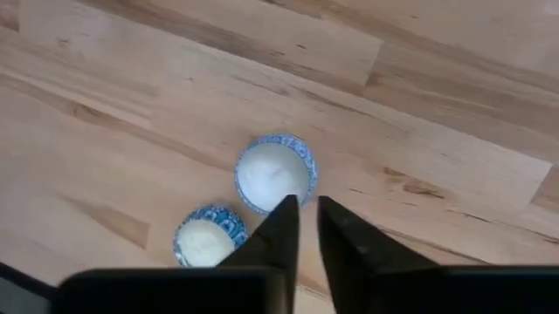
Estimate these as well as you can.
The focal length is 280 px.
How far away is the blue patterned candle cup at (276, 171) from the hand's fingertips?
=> 11 cm.
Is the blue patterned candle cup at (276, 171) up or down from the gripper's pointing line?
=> Down.
